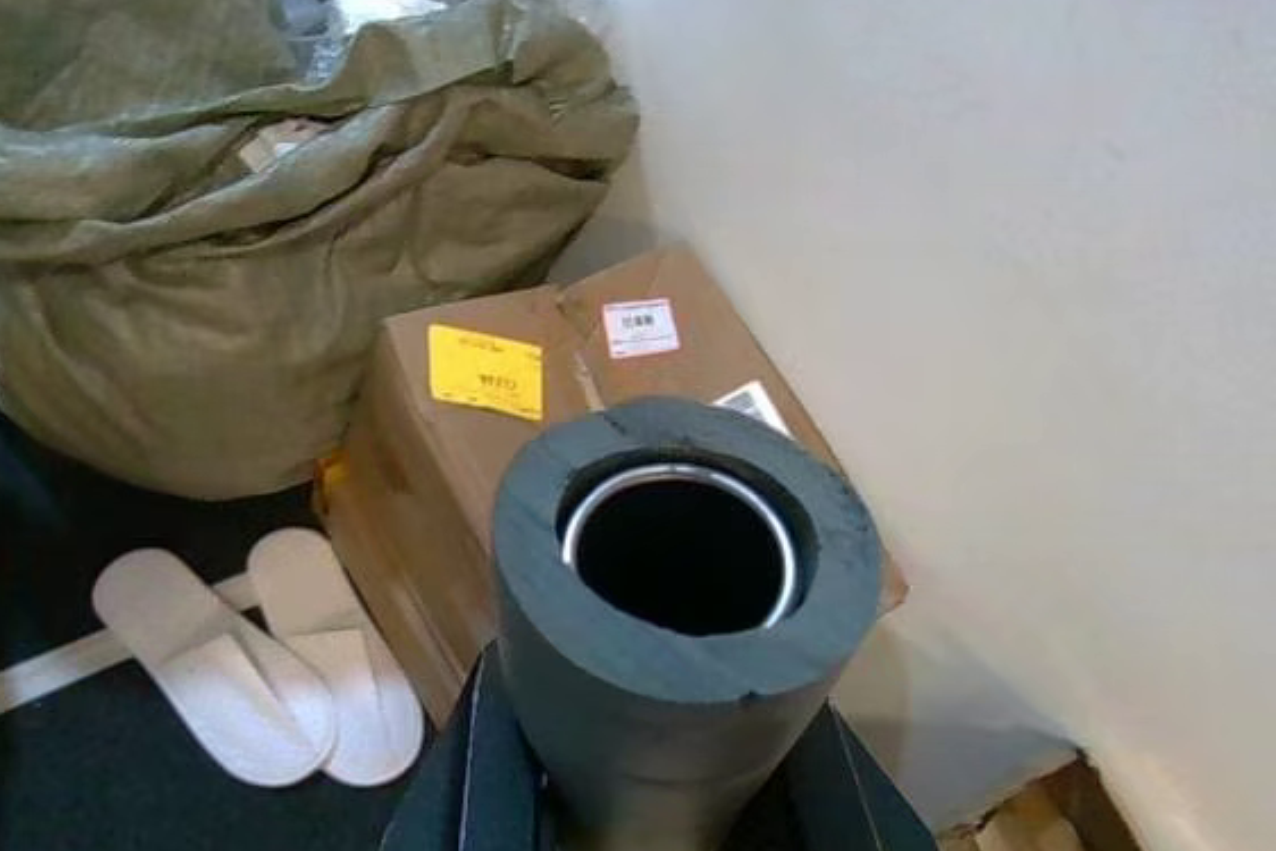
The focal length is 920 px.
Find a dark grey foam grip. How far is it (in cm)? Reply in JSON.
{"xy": [657, 725], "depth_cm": 6.3}
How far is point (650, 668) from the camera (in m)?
0.06
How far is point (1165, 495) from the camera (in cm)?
56.5
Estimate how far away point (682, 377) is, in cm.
78.1
